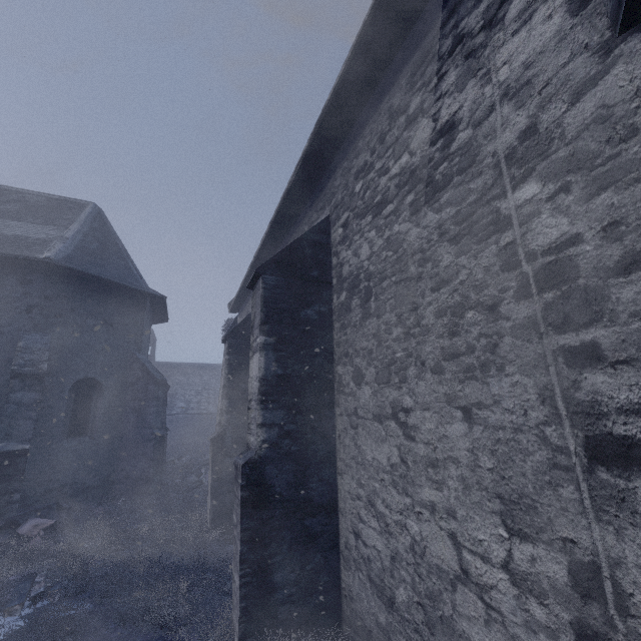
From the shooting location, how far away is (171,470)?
14516 millimetres

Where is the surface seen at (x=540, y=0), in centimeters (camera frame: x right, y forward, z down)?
(148, 216, -215)

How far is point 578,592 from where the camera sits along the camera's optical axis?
1.68 m

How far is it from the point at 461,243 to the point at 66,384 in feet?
38.2

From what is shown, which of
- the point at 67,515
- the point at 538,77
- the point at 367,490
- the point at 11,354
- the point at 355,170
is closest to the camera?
the point at 538,77

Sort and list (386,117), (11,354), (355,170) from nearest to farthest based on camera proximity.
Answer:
(386,117) < (355,170) < (11,354)

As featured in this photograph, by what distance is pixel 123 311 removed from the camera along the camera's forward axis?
1162 cm

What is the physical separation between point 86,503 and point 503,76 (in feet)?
44.0

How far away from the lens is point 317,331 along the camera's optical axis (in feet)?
15.2

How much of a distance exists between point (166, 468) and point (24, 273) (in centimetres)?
1021

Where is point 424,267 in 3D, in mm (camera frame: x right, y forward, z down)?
(972, 3004, -493)

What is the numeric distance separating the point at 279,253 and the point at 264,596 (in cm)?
419

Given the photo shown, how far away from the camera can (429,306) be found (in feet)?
9.50

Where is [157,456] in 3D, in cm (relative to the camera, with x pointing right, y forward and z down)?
(-552, 1088, 460)

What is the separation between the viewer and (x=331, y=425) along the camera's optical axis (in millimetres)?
4387

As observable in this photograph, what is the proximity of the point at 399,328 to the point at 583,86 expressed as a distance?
2.14 m

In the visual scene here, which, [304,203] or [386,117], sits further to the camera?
[304,203]

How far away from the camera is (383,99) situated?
3.96 metres

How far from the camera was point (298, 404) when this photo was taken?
168 inches

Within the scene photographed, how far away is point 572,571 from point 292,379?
3.17 meters

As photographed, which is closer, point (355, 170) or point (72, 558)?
point (355, 170)

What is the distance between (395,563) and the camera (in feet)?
9.94

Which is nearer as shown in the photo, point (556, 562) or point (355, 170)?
point (556, 562)
